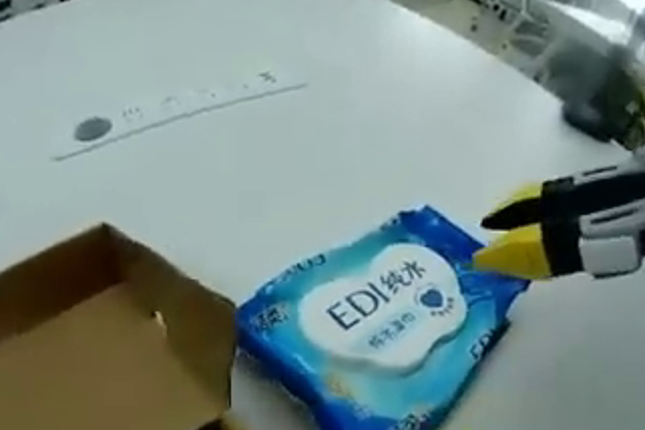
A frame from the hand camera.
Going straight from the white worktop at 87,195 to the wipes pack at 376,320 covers 0.25 m.
